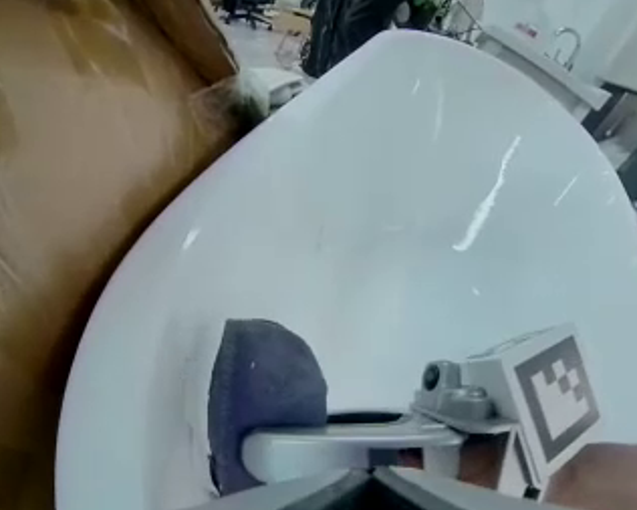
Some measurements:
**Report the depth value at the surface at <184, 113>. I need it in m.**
I'd estimate 0.220 meters.

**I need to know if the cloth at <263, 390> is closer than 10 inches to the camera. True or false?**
True

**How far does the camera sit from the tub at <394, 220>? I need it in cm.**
87.4 centimeters.

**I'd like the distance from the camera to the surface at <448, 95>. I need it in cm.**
Close to 80.0 centimeters.

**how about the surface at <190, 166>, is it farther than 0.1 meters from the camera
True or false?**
True

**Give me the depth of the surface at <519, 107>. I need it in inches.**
Its depth is about 30.3 inches.

